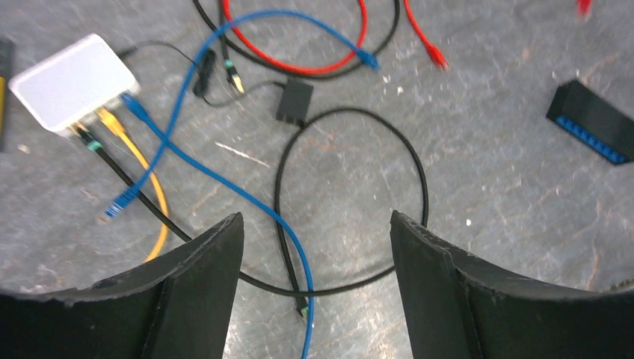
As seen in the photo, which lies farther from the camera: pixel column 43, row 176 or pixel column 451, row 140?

From the camera's viewpoint, the farther of pixel column 43, row 176 and pixel column 451, row 140 is pixel column 451, row 140.

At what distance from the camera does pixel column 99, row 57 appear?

Measured from the camera, pixel column 99, row 57 is 0.36 m away.

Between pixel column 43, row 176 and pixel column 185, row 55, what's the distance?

Measured point to point, pixel column 43, row 176 and pixel column 185, row 55 are 0.20 m apart.

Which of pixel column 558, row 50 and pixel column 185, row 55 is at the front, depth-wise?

Out of pixel column 558, row 50 and pixel column 185, row 55, closest to the camera is pixel column 185, row 55.

